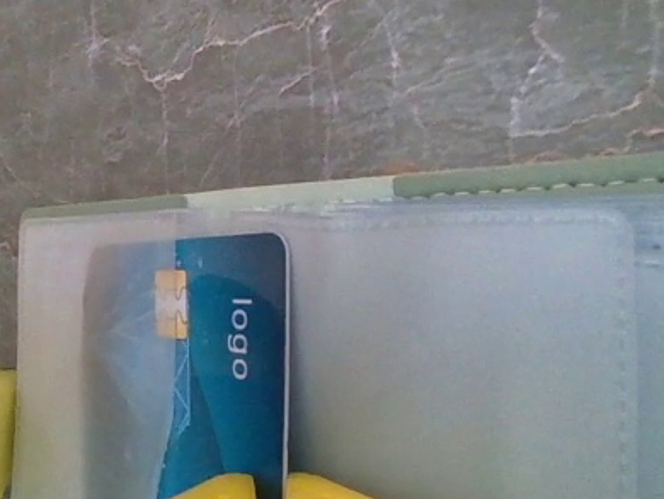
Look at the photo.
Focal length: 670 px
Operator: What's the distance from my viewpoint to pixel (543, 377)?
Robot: ~3.1 in.
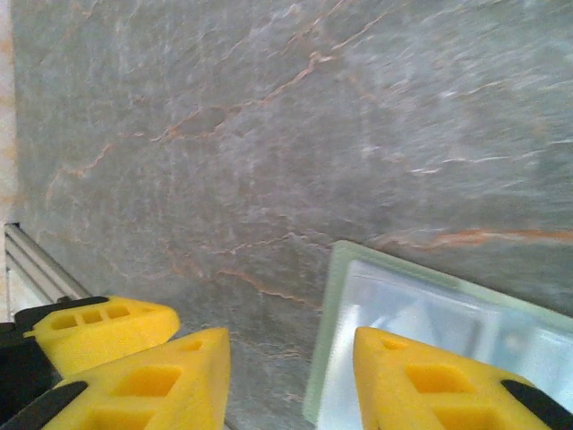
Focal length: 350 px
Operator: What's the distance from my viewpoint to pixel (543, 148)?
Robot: ~4.7 in.
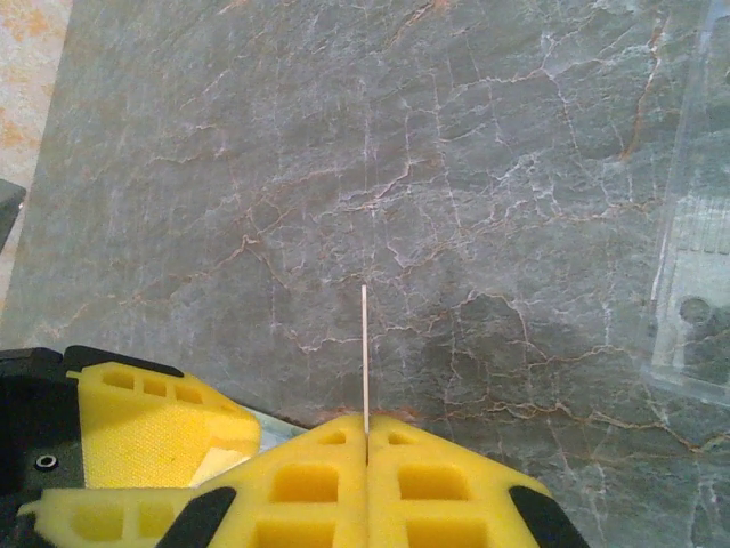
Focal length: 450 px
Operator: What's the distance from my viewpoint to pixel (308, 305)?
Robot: ~8.0 in.
